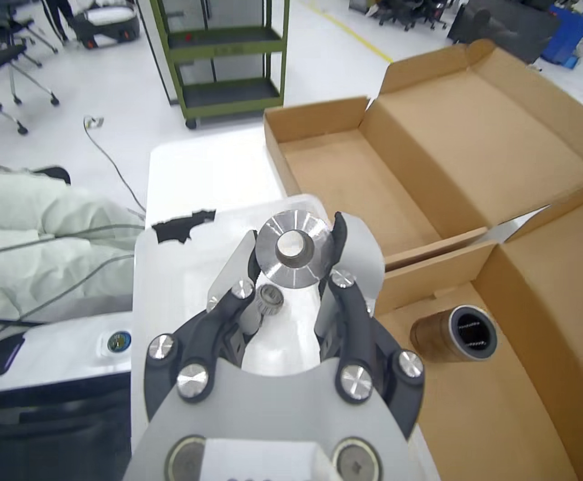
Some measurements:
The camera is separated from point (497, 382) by 21.8 cm.
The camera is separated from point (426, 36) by 252.1 cm.
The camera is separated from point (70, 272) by 44.5 cm.
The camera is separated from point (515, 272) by 22.3 cm.
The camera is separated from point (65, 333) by 46.0 cm.
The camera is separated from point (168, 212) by 34.9 cm.
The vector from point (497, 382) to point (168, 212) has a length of 49.1 cm.
